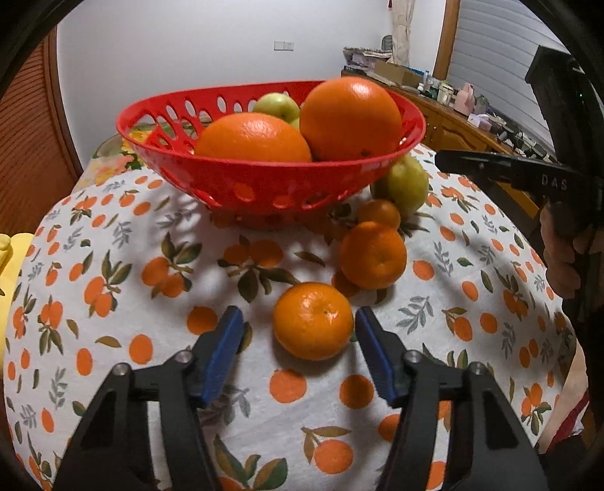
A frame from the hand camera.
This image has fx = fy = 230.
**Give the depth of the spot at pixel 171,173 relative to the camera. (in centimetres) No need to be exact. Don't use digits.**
ten centimetres

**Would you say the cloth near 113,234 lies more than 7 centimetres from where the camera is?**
yes

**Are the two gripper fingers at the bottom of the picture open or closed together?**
The two gripper fingers are open.

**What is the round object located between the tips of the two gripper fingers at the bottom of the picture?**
A small orange citrus fruit

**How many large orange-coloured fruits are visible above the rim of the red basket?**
There are two large orange-coloured fruits visible above the rim of the red basket.

